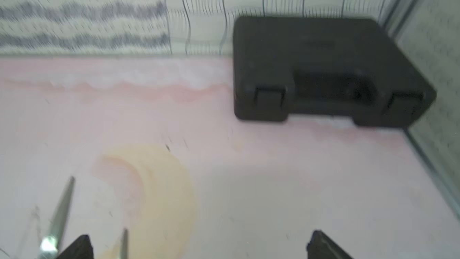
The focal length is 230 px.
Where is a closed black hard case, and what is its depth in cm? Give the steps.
Position in the image: (323, 69)
Opposite edges: (233, 65), (423, 75)
Size in pixels = sqrt((423 - 233)^2 + (75 - 65)^2) = 190 px
Real size ≈ 23.0 cm
Depth = focal length * real size / size in pixels = 230 * 23.0 / 190 = 27.8 cm
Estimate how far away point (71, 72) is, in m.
0.389
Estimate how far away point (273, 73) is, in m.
0.278
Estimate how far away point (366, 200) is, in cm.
24.5
